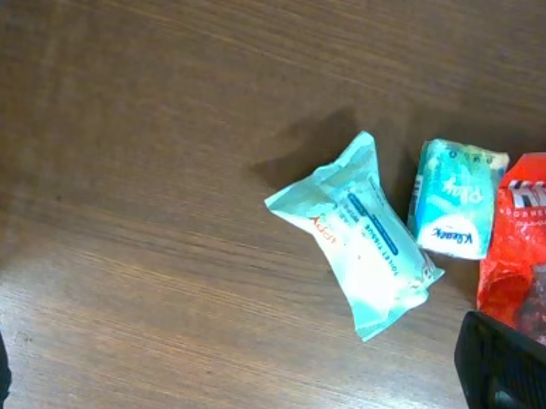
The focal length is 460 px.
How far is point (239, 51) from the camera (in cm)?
33.4
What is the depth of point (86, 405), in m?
0.368
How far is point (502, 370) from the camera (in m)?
0.078
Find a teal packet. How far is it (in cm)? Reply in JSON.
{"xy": [335, 205], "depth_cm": 30.1}
